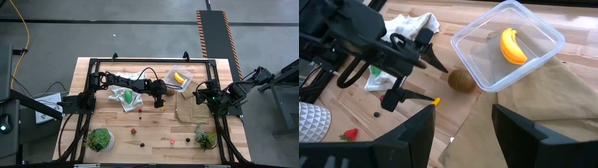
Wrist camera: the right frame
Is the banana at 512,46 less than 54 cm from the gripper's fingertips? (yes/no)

yes

